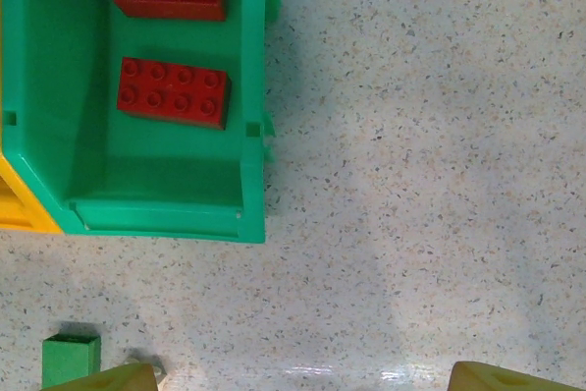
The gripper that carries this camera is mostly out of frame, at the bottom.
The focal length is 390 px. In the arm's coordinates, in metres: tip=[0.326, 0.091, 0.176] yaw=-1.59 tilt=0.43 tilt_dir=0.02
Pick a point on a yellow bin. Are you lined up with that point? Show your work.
Yellow bin: at (10, 206)
Spot straight below the gripper: (305, 284)
Gap right in the picture ≈ -0.166 m
Gap up in the picture ≈ 0.052 m
Picture right, in the arm's axes = (cos(yaw), sin(yaw)) = (cos(-1.59), sin(-1.59)) = (-0.019, -1.000)
Picture up, in the arm's axes = (-sin(yaw), cos(yaw)) = (1.000, -0.019)
Move = gap right × picture right + gap up × picture up = -0.166 × (-0.019, -1.000) + 0.052 × (1.000, -0.019) = (0.055, 0.165) m
Target = tip + move = (0.326, 0.091) + (0.055, 0.165) = (0.381, 0.256) m
Distance to move = √(0.055² + 0.165²) = 0.174 m
Lined up (within 0.02 m)? 0.174 ≥ 0.02, so no
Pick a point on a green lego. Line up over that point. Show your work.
Green lego: at (71, 358)
Spot straight below the gripper: (305, 284)
Gap right in the picture ≈ -0.154 m
Gap up in the picture ≈ -0.046 m
Picture right, in the arm's axes = (cos(yaw), sin(yaw)) = (cos(-1.59), sin(-1.59)) = (-0.019, -1.000)
Picture up, in the arm's axes = (-sin(yaw), cos(yaw)) = (1.000, -0.019)
Move = gap right × picture right + gap up × picture up = -0.154 × (-0.019, -1.000) + (-0.046) × (1.000, -0.019) = (-0.043, 0.155) m
Target = tip + move = (0.326, 0.091) + (-0.043, 0.155) = (0.283, 0.246) m
Distance to move = √((-0.043)² + 0.155²) = 0.161 m
Already lined up (within 0.02 m)? 0.161 ≥ 0.02, so no
